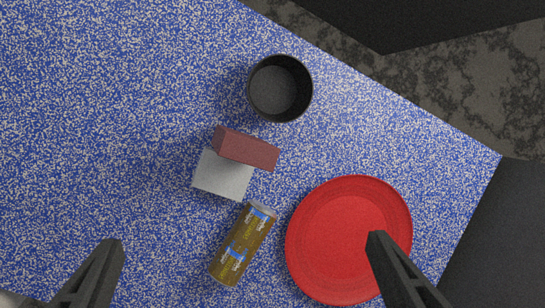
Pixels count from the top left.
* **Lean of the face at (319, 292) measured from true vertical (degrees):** 65 degrees
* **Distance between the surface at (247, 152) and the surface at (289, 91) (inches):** 7.3 inches
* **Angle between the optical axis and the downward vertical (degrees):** 15 degrees
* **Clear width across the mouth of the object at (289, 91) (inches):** 3.8 inches
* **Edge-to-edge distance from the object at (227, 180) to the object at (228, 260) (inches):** 0.4 inches
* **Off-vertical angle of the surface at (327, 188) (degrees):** 67 degrees
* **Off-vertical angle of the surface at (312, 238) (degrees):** 90 degrees
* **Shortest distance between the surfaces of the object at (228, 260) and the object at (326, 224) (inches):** 1.1 inches
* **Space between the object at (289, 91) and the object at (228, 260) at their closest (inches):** 5.0 inches
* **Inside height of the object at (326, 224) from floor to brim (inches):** 0.7 inches
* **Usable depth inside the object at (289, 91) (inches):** 2.0 inches
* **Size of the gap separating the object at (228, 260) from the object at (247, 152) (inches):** 2.6 inches
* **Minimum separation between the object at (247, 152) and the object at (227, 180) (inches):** 0.3 inches
